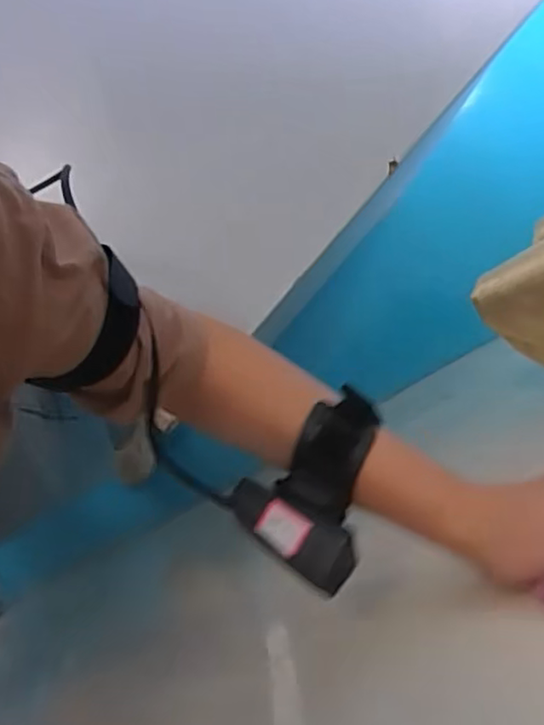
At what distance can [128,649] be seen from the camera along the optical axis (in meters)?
1.15

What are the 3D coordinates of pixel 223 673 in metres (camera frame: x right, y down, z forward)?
(-0.078, 0.479, 1.104)

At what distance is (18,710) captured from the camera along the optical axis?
1.09 m

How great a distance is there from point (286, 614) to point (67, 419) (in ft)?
2.15

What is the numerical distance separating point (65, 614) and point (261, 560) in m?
0.35

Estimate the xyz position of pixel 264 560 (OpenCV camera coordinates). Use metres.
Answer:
(-0.015, 0.343, 1.219)

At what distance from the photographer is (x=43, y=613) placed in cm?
117.2

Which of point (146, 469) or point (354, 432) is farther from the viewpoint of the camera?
point (146, 469)

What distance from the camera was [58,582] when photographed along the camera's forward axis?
1.21m

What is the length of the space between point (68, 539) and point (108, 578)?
100 mm

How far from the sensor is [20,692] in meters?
1.11

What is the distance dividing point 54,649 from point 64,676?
1.79 inches

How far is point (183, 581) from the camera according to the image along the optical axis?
1203 mm

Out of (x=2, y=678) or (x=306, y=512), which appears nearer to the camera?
(x=306, y=512)

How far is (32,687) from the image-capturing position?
3.643ft

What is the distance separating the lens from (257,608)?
1168mm

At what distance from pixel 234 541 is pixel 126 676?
0.27 metres

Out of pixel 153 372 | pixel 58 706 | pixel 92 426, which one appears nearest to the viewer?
pixel 153 372

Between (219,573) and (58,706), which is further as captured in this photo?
(219,573)

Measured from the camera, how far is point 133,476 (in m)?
1.22

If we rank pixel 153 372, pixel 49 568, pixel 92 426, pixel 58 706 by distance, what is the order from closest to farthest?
1. pixel 153 372
2. pixel 92 426
3. pixel 58 706
4. pixel 49 568

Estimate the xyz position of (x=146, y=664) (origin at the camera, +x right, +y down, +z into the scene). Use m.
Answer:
(-0.206, 0.479, 1.133)

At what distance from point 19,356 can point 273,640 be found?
981 mm
